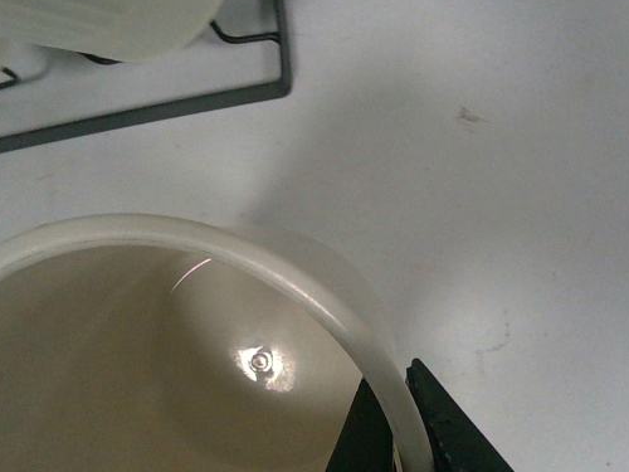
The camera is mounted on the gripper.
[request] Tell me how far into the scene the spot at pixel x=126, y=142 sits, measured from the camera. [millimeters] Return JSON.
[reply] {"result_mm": 256}
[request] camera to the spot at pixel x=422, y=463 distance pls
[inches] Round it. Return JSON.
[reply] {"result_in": 3}
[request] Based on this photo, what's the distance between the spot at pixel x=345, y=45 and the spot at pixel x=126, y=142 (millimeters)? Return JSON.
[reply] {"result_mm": 118}
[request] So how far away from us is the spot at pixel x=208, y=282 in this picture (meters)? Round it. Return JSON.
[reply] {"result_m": 0.17}
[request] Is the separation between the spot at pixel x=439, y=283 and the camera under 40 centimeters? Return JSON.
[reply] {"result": true}
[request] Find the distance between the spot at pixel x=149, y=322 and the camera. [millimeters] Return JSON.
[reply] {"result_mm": 160}
